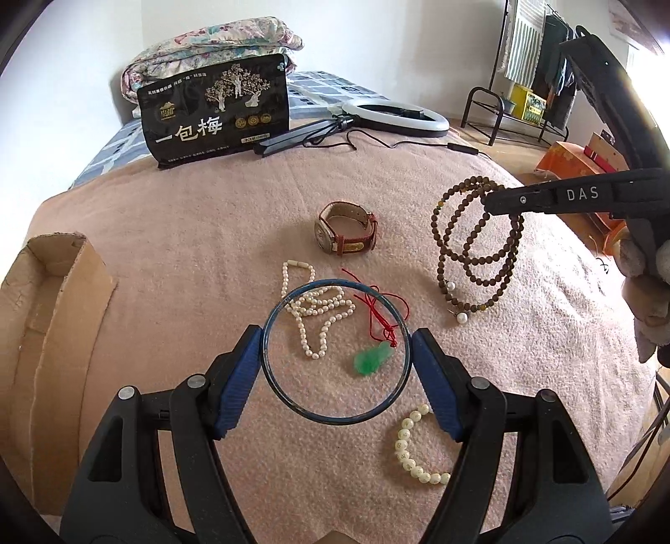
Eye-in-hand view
Need to know the nearer one: the spot at (346, 239) or the spot at (519, 124). Tell me briefly.

The spot at (346, 239) is nearer the lens.

please estimate depth for the spot at (312, 340)
In metres, please. Tell me briefly.

It's roughly 0.177 m from the lens.

Depth-wise, which is further back, the spot at (278, 263) or the spot at (440, 103)? Tell me briefly.

The spot at (440, 103) is farther.

Compute the depth of the spot at (318, 111) in camera coordinates. In metres, please. Tell me briefly.

I'd say 0.562 m.

What is the distance between the spot at (440, 103) and the spot at (318, 111), measured point to point in metres? Tell me briefly.

Best guess: 1.689 m.

